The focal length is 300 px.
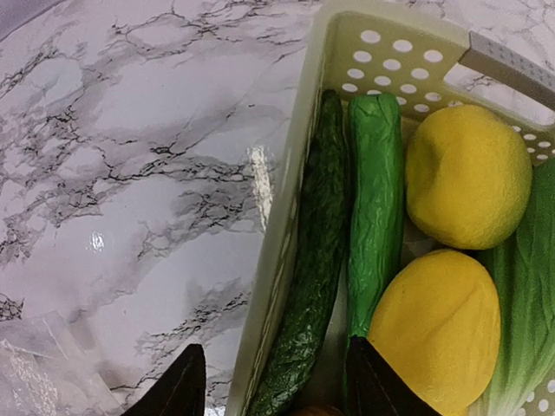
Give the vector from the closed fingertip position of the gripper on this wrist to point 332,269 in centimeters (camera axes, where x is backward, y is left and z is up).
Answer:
(-4.8, -2.9, 2.0)

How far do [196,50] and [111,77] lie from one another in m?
0.068

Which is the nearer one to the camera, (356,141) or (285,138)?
(356,141)

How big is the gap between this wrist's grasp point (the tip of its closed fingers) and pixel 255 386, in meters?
0.069

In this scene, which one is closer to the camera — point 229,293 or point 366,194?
point 366,194

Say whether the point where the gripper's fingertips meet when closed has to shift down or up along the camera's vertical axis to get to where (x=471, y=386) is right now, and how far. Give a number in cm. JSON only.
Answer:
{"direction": "down", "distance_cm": 2.6}

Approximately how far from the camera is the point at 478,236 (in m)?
0.113

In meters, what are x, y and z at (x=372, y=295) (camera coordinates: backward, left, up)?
(-0.135, -0.050, -0.044)

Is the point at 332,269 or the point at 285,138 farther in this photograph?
the point at 285,138

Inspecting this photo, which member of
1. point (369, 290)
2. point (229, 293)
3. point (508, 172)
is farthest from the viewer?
point (229, 293)

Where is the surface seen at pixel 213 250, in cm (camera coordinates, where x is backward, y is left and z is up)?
(-17.7, 3.4, -2.7)

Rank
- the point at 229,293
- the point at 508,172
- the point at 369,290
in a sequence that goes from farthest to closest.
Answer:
the point at 229,293
the point at 369,290
the point at 508,172

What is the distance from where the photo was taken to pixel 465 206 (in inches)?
4.41

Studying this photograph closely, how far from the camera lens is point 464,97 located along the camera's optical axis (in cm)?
12.7

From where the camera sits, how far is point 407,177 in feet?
0.464

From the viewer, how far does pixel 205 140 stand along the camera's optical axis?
18.1 cm

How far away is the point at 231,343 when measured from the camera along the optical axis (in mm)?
174

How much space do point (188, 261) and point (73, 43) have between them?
21.1cm

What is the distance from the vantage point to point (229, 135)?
180 millimetres

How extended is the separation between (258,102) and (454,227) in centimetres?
13.3

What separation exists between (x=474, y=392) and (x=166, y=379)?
0.125 metres

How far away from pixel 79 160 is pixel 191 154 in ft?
0.294

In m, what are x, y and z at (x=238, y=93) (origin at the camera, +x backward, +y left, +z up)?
(-0.181, 0.021, 0.072)

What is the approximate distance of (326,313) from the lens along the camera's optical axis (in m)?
0.142

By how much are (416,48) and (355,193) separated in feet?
0.246

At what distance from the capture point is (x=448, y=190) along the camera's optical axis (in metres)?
0.116

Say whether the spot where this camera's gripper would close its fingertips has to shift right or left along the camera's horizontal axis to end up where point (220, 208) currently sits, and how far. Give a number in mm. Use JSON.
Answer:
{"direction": "left", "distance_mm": 31}
